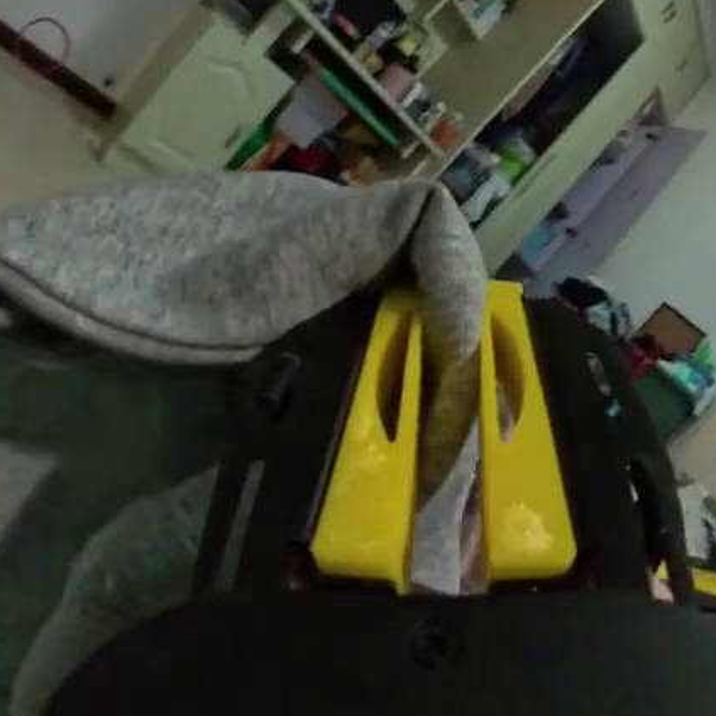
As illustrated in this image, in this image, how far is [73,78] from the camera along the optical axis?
200.6cm

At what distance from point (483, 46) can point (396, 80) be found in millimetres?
844

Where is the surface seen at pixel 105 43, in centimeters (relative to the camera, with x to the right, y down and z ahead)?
(-139.8, -152.8, 196.7)

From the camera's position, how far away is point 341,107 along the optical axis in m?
2.317

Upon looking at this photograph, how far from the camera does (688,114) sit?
285.1cm

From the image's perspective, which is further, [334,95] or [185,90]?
[334,95]

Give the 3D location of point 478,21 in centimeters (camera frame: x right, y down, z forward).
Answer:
(67.8, -204.6, 236.6)

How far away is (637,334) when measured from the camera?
259.4cm

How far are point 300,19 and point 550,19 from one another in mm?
1508

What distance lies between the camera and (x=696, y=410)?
236.1cm

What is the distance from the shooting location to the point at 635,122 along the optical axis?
9.237 feet

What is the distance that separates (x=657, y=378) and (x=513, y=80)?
6.099 ft

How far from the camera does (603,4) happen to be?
6.594 ft

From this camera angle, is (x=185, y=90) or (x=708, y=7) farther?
(x=708, y=7)

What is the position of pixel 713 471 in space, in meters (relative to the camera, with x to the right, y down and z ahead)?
(1.988, 0.747, 2.235)

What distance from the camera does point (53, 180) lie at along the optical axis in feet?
5.119

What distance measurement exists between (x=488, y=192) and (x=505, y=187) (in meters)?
0.134

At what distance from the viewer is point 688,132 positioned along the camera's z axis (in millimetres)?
2813

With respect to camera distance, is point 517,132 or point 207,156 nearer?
point 207,156

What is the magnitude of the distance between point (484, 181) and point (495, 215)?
0.850 ft

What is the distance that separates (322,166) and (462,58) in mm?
1144
